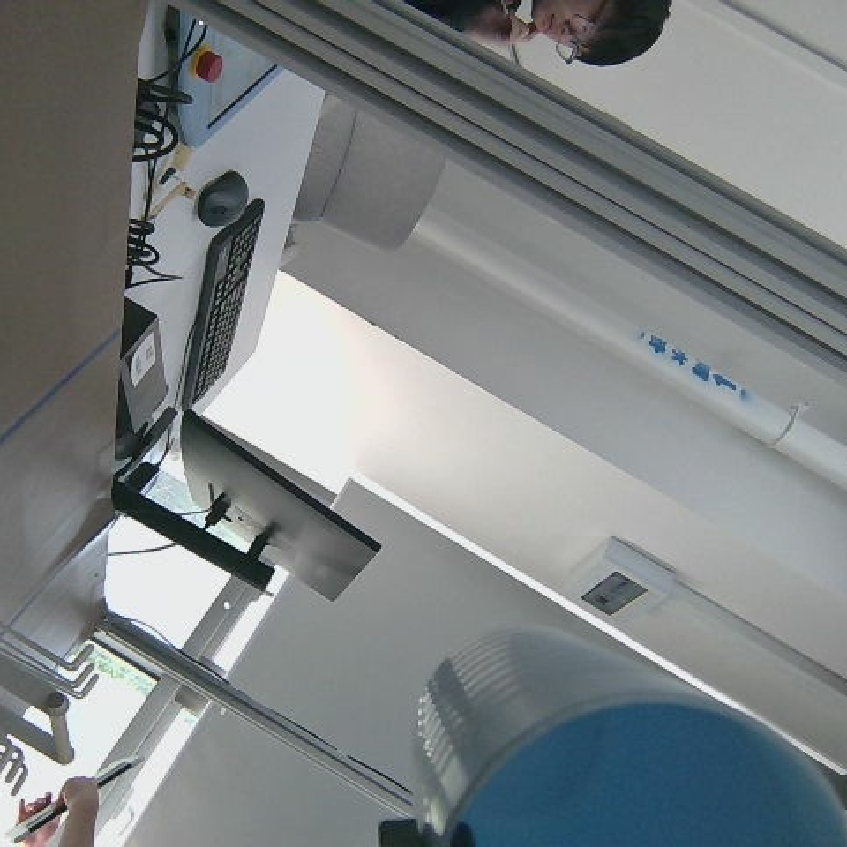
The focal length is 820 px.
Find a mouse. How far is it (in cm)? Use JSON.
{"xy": [221, 202], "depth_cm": 110.7}
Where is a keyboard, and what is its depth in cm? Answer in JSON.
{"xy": [233, 246], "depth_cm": 126.4}
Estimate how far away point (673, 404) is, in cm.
254.5
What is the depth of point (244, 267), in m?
1.378
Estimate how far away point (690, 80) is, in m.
2.236
